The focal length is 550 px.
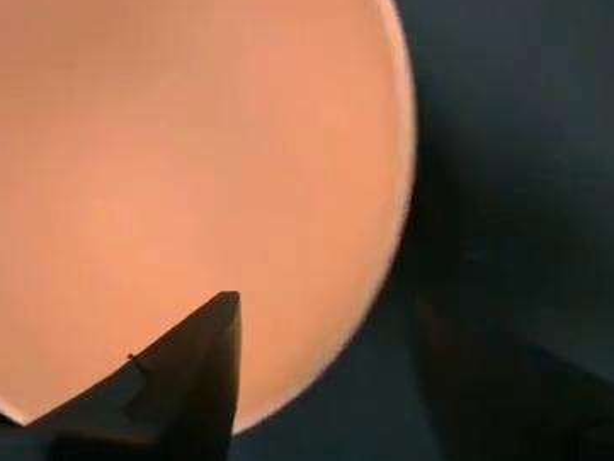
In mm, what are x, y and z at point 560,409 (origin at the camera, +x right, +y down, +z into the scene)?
(28, 20, 64)

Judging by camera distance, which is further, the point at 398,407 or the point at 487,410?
the point at 398,407

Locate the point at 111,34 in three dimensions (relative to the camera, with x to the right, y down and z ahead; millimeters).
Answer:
(-59, -59, 163)

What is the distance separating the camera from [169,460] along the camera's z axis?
0.060 metres

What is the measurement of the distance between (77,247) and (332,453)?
11.4 cm

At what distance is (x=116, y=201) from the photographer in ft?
0.585

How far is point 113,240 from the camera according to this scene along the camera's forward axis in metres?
0.178

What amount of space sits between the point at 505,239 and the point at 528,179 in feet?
0.067

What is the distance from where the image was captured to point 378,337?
0.641 ft

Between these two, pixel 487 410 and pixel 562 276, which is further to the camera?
pixel 562 276

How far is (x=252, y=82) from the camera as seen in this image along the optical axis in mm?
165

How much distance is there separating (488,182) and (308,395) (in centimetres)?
9.8

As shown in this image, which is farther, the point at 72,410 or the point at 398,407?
the point at 398,407

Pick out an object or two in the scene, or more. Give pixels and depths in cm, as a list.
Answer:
- peach-orange bowl (135, 165): 17.8 cm

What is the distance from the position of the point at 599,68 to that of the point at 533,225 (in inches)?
2.06

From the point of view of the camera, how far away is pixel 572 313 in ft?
0.587

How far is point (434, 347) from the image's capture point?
0.308ft

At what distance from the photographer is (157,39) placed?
164 millimetres
